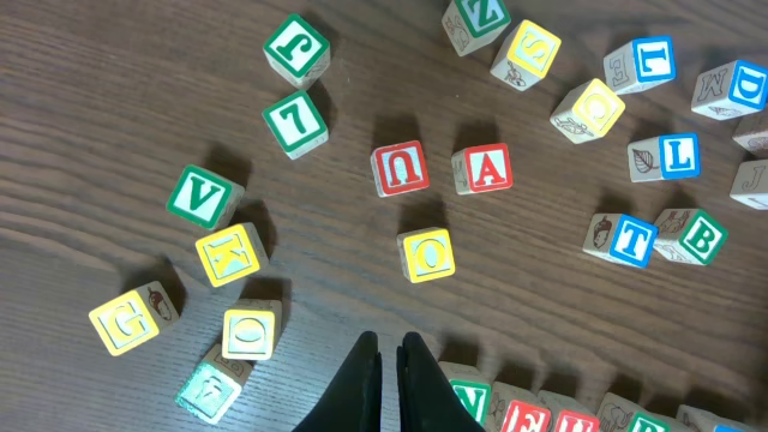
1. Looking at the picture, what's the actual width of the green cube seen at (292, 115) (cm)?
3
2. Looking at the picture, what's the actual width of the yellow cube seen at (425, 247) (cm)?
3
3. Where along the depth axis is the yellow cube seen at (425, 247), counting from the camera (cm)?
25
